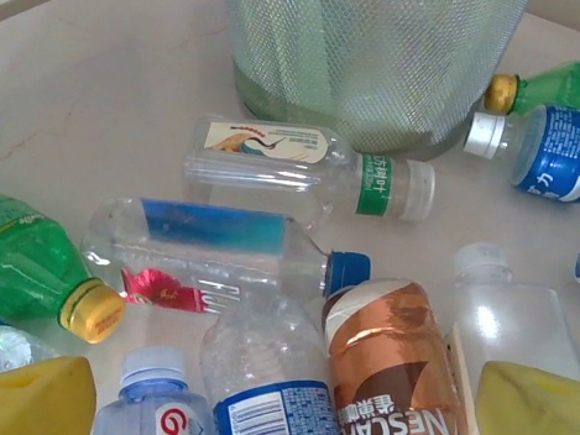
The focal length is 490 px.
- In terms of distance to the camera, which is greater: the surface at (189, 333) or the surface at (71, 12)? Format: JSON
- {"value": "surface at (71, 12)"}
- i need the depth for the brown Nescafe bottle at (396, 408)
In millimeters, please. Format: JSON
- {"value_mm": 209}
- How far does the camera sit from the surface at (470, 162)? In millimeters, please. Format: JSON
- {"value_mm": 385}
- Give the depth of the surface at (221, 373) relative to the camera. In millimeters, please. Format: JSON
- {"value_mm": 225}
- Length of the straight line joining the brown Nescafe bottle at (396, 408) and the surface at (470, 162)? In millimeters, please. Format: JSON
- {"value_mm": 237}
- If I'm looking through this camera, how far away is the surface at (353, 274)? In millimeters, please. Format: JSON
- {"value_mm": 270}
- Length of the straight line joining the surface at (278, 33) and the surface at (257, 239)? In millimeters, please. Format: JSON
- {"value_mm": 132}
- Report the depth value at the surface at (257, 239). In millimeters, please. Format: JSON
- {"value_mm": 274}
